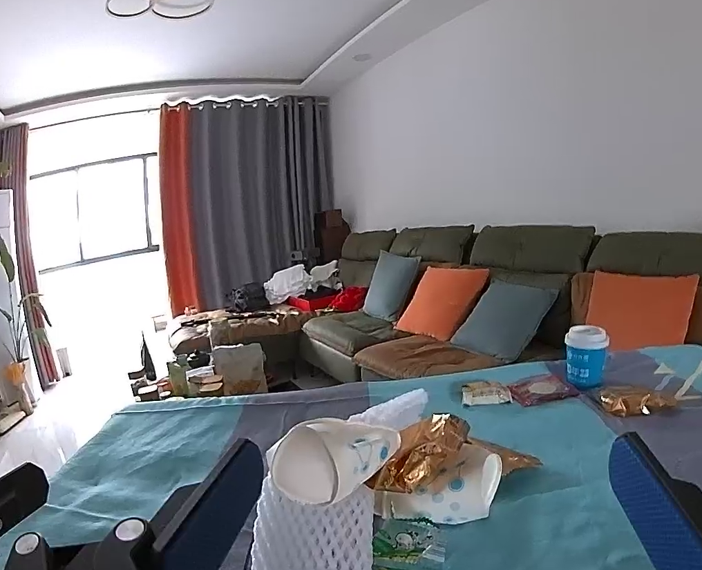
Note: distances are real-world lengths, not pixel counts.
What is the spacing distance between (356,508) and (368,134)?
11.882 feet

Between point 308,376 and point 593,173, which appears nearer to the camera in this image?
point 593,173

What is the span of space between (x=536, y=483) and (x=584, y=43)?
2137 mm

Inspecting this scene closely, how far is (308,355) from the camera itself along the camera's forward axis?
2566 mm

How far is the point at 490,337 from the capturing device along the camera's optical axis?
5.602ft

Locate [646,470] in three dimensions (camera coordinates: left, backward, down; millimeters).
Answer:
(-66, -73, 43)

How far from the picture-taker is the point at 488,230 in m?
2.186

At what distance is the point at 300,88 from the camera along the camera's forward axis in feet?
12.593

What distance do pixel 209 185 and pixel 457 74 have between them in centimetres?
240.4

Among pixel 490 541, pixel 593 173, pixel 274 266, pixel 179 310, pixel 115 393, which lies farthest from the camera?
pixel 274 266

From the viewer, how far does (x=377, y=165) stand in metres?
3.470

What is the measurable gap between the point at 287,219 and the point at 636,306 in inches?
134.46

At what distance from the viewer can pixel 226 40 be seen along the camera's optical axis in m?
2.692

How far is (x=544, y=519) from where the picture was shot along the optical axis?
0.843 ft

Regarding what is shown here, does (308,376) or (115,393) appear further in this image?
(115,393)

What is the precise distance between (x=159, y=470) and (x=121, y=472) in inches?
2.06

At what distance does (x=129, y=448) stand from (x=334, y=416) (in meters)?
0.265

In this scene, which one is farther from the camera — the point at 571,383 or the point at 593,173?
the point at 593,173

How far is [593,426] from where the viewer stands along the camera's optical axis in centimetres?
37.8

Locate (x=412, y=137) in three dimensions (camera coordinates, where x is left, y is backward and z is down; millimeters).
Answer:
(-418, -3000, -1101)

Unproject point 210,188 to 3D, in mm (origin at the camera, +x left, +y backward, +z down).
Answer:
(1338, -3760, -910)

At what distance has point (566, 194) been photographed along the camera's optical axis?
6.085ft

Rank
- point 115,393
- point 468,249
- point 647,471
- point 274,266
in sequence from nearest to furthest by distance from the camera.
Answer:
1. point 647,471
2. point 468,249
3. point 115,393
4. point 274,266
